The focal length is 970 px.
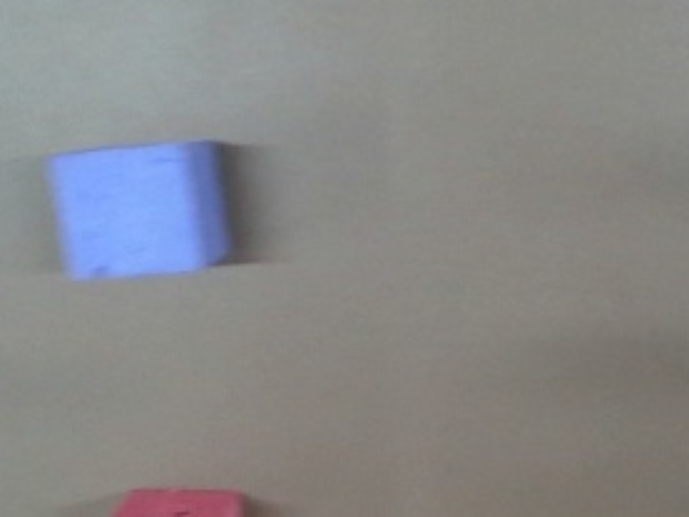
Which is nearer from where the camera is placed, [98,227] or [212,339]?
[98,227]

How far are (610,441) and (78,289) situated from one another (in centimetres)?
29.9

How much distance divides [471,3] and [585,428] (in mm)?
232

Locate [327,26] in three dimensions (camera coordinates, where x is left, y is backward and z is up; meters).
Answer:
(0.007, -0.498, 0.115)

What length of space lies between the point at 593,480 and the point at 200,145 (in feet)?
0.904

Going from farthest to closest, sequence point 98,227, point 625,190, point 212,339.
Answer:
1. point 212,339
2. point 625,190
3. point 98,227

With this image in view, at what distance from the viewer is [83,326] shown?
0.537m

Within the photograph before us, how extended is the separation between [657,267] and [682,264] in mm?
13

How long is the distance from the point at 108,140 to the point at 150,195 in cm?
7.5

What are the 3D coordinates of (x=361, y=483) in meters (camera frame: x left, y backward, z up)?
(-0.010, -0.535, -0.126)

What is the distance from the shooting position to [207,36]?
1.658ft

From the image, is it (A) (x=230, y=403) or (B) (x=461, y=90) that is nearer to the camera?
(B) (x=461, y=90)

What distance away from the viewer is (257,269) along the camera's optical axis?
1.711 ft

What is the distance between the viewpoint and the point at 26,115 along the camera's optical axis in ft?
1.710

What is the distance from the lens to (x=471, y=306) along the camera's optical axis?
513 millimetres

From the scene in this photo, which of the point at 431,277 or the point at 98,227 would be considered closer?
the point at 98,227

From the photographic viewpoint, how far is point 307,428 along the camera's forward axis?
533 mm

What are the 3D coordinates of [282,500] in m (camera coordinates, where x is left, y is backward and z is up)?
(0.035, -0.541, -0.137)

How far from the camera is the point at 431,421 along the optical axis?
20.67 inches

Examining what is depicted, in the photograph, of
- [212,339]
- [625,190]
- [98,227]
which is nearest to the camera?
[98,227]

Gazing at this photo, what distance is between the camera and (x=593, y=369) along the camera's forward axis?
511 millimetres

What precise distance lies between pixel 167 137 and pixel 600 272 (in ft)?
0.770

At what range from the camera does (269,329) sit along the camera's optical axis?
526 millimetres
